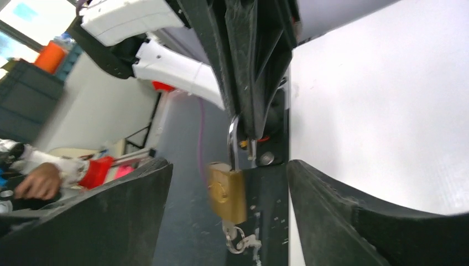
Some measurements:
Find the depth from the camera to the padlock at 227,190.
15.5 cm
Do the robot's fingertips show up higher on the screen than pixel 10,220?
yes
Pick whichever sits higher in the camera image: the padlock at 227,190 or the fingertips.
the fingertips
